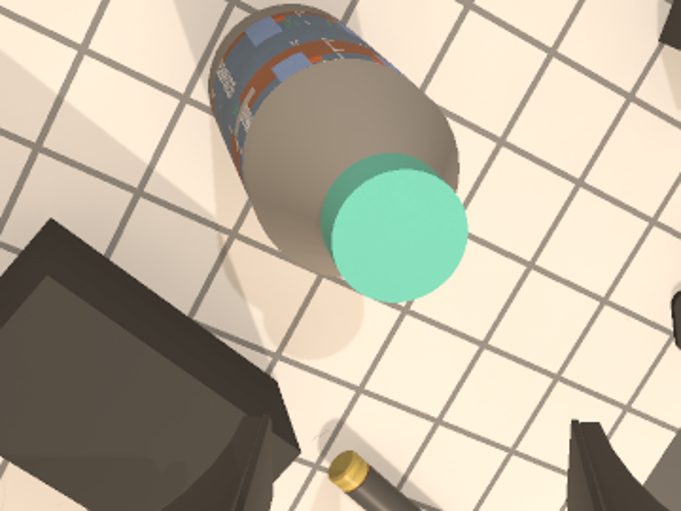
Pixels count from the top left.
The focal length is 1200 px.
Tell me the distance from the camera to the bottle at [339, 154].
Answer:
approximately 10.6 in
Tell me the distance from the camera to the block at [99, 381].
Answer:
approximately 14.0 in
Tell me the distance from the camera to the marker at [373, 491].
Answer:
approximately 17.1 in
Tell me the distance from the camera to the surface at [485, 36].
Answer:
approximately 15.6 in
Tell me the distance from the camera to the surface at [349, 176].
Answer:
approximately 10.1 in
